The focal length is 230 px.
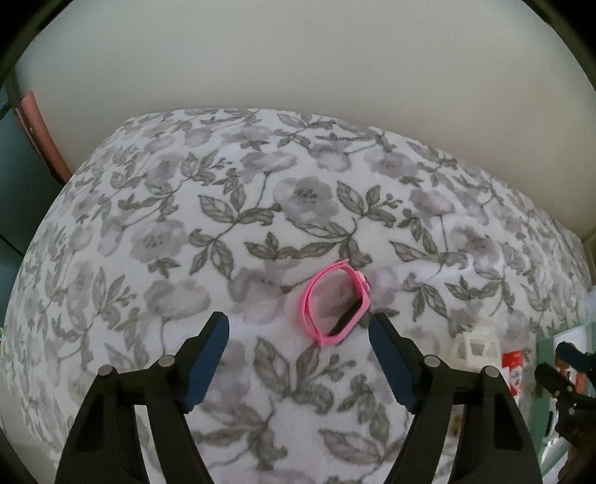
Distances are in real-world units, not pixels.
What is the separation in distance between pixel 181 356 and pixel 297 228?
6.57 inches

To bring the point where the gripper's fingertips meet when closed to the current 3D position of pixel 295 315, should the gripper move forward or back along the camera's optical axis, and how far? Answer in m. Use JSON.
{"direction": "forward", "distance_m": 0.050}

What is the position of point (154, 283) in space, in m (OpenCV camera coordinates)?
(-0.139, 0.027, 0.190)

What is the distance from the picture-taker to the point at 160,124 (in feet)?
1.110

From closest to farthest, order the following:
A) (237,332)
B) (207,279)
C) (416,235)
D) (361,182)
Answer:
(237,332) → (207,279) → (416,235) → (361,182)

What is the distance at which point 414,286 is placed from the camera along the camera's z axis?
0.191m

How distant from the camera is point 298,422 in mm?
140

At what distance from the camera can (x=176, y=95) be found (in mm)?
347

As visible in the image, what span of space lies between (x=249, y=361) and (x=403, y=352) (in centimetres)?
12.4

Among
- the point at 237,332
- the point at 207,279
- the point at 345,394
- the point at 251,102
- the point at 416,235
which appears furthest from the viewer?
the point at 251,102

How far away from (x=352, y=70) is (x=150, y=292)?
0.405 metres

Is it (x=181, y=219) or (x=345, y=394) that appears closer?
(x=345, y=394)

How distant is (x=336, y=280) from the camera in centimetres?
18.8

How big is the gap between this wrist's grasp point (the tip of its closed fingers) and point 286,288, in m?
0.062

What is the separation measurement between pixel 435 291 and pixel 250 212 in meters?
0.202

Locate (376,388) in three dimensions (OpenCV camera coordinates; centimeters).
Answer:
(6.2, 10.5, 15.2)

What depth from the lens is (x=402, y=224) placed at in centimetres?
22.4

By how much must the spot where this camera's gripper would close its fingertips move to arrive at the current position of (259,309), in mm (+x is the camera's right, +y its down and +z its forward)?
(-30, 9, 51)

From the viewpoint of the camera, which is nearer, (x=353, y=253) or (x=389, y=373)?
(x=389, y=373)

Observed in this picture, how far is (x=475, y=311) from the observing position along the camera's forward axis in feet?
0.585

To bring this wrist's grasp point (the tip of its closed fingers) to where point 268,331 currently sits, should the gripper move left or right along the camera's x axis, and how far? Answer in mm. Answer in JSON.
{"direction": "left", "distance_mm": 23}

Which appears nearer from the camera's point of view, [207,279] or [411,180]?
[207,279]

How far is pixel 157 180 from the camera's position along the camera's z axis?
0.258 m

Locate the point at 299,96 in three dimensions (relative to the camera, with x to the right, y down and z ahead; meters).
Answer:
(0.004, -0.273, 0.324)

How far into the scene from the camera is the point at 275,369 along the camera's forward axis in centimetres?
16.0

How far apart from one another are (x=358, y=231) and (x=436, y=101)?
0.924 feet

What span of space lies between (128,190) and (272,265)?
0.248 metres
